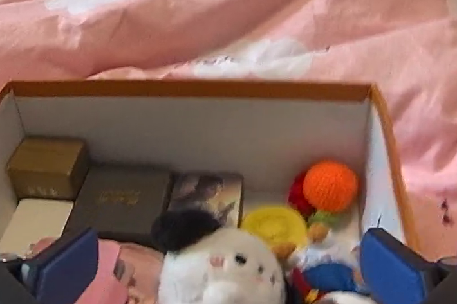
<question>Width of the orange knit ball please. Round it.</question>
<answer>4 centimeters</answer>
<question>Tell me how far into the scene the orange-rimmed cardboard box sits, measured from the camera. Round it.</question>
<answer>37 centimeters</answer>
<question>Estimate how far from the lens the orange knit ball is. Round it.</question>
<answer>36 centimeters</answer>
